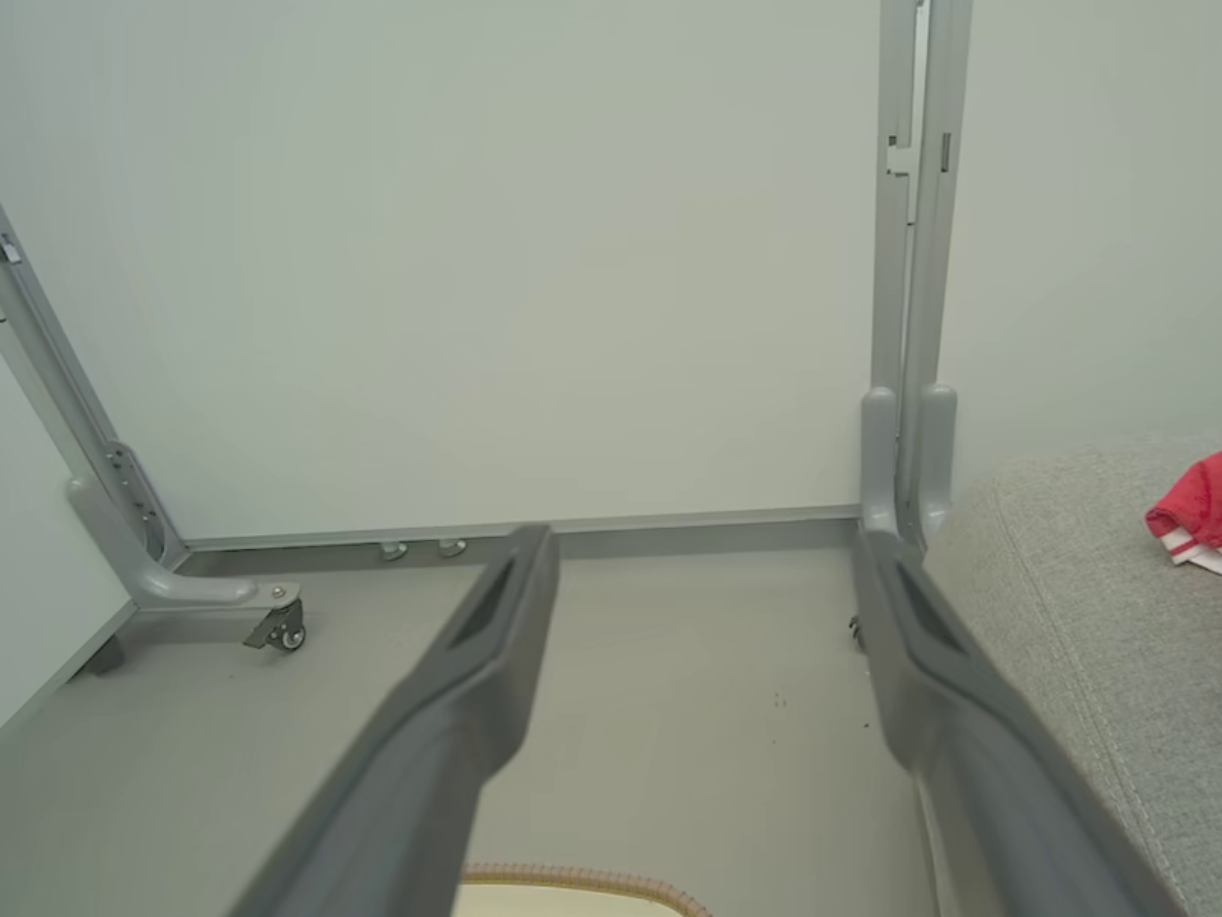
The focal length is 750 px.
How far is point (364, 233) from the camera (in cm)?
78.6
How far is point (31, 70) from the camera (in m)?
0.711
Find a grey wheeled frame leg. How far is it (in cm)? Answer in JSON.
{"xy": [166, 593], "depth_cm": 89.3}
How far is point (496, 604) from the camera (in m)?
0.097
